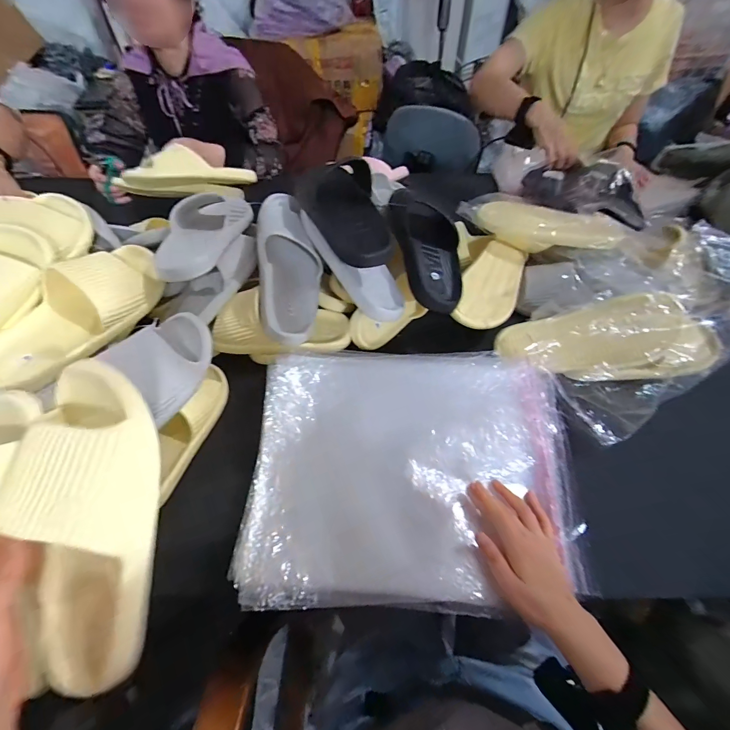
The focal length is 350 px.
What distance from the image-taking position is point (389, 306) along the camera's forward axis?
0.538m

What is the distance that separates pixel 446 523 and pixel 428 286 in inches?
13.18

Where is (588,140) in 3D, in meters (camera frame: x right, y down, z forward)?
(0.713, -0.716, 1.121)

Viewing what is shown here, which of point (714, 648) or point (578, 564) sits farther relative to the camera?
point (714, 648)

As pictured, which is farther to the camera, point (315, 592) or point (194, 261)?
point (194, 261)

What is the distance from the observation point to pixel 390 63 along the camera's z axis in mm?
2175

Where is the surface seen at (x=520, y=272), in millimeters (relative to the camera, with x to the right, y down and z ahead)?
(298, -177, 673)

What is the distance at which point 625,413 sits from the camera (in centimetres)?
51.6

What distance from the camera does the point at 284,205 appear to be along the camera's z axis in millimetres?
608

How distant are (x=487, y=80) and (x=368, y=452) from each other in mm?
1020

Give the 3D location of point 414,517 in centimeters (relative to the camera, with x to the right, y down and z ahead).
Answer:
(6.3, 19.2, 44.4)

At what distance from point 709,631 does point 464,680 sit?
321 mm

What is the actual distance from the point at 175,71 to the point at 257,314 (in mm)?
856

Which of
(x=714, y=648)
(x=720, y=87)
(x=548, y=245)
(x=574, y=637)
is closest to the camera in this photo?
(x=574, y=637)

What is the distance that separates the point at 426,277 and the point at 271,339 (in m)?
0.261

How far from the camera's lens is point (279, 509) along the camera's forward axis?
0.436 meters

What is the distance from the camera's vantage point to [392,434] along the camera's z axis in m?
0.487

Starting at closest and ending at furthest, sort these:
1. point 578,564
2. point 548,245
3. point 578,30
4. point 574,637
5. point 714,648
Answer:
1. point 574,637
2. point 578,564
3. point 714,648
4. point 548,245
5. point 578,30

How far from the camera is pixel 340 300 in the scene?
2.051ft

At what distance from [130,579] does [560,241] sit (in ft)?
2.815

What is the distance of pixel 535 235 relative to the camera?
0.650m

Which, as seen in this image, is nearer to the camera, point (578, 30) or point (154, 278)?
point (154, 278)

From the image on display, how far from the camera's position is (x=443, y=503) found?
1.450 feet
